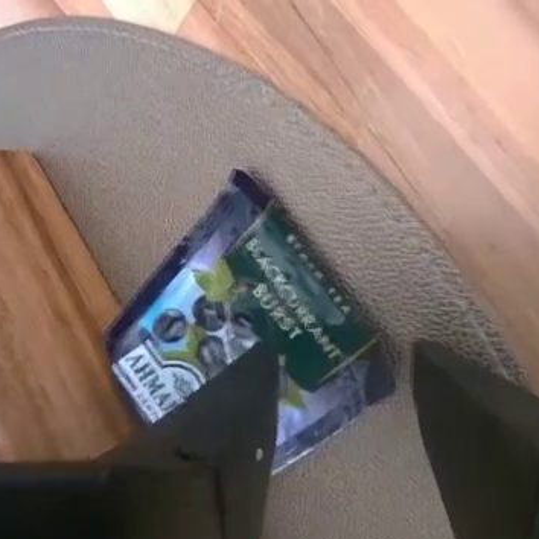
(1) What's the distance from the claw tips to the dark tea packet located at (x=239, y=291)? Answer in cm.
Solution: approximately 3cm
